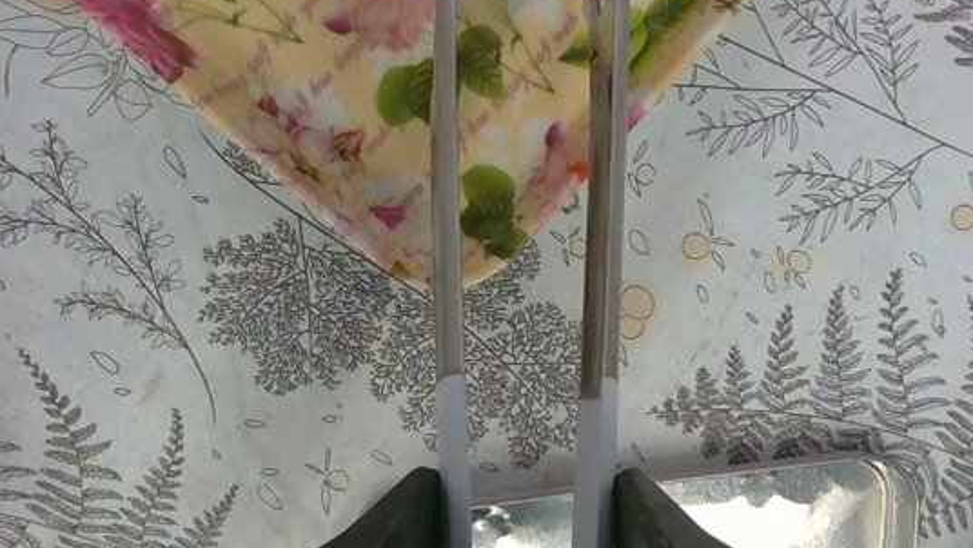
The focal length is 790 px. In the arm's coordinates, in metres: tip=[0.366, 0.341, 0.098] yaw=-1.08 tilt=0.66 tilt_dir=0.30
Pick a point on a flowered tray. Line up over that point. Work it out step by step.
Flowered tray: at (280, 26)
Going straight down, the gripper lands at: (485, 380)
Error right in the image ≈ -0.051 m
Error up in the image ≈ 0.098 m
Image right, in the arm's axes = (cos(yaw), sin(yaw)) = (cos(-1.08), sin(-1.08)) = (0.471, -0.882)
Image up, in the arm's axes = (-sin(yaw), cos(yaw)) = (0.882, 0.471)
Move = error right * image right + error up * image up = -0.051 * (0.471, -0.882) + 0.098 * (0.882, 0.471) = (0.062, 0.091) m
Target = tip + move = (0.366, 0.341) + (0.062, 0.091) = (0.428, 0.432) m
Distance to move = sqrt(0.062^2 + 0.091^2) = 0.110 m
Lined up already (within 0.02 m)? 0.110 >= 0.02, so no
